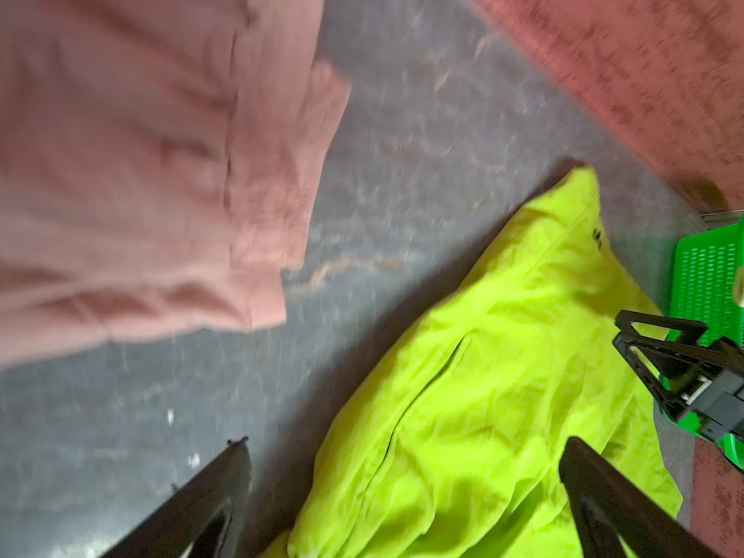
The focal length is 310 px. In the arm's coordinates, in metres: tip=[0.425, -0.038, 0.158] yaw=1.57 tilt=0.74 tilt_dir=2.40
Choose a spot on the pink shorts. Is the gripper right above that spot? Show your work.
Pink shorts: at (108, 170)
Spot straight below the gripper: (291, 366)
Gap right in the image ≈ -0.095 m
Gap up in the image ≈ 0.106 m
Image right, in the arm's axes = (cos(yaw), sin(yaw)) = (cos(1.57), sin(1.57)) = (0.001, 1.000)
Image up, in the arm's axes = (-sin(yaw), cos(yaw)) = (-1.000, 0.001)
Move = gap right × image right + gap up × image up = -0.095 × (0.001, 1.000) + 0.106 × (-1.000, 0.001) = (-0.106, -0.095) m
Target = tip + move = (0.425, -0.038) + (-0.106, -0.095) = (0.319, -0.133) m
Distance to move = √((-0.106)² + (-0.095)²) = 0.142 m
Lined up (within 0.02 m)? 0.142 ≥ 0.02, so no
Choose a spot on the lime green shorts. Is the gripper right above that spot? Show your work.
Lime green shorts: at (485, 386)
Spot straight below the gripper: (291, 366)
Gap right in the image ≈ 0.181 m
Gap up in the image ≈ -0.037 m
Image right, in the arm's axes = (cos(yaw), sin(yaw)) = (cos(1.57), sin(1.57)) = (0.001, 1.000)
Image up, in the arm's axes = (-sin(yaw), cos(yaw)) = (-1.000, 0.001)
Move = gap right × image right + gap up × image up = 0.181 × (0.001, 1.000) + (-0.037) × (-1.000, 0.001) = (0.037, 0.181) m
Target = tip + move = (0.425, -0.038) + (0.037, 0.181) = (0.462, 0.143) m
Distance to move = √(0.037² + 0.181²) = 0.185 m
Lined up (within 0.02 m)? 0.185 ≥ 0.02, so no
